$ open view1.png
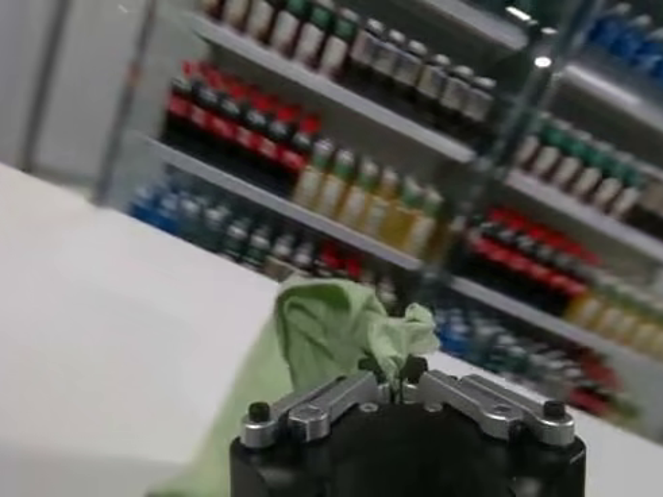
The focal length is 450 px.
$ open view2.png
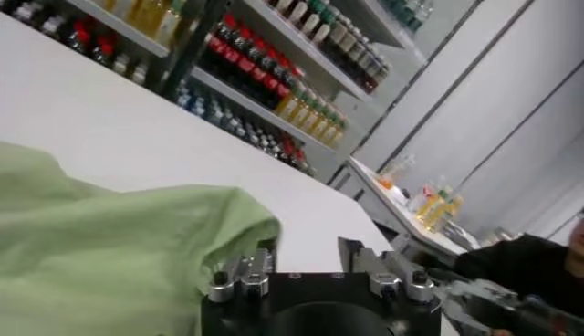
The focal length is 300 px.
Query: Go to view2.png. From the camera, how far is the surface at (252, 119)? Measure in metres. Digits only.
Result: 1.7
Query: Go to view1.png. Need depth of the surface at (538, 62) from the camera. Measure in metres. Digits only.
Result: 1.1
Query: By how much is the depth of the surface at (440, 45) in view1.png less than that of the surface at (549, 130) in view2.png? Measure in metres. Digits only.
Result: 1.7
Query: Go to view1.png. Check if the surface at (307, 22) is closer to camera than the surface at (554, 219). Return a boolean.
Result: true
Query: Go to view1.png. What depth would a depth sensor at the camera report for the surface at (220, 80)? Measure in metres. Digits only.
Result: 1.3
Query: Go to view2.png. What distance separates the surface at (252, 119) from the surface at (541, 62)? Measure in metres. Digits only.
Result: 2.8
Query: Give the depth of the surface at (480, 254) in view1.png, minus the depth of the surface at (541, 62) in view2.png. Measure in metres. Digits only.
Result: -1.4
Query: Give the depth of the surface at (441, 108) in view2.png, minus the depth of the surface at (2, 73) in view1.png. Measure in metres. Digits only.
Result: 0.8
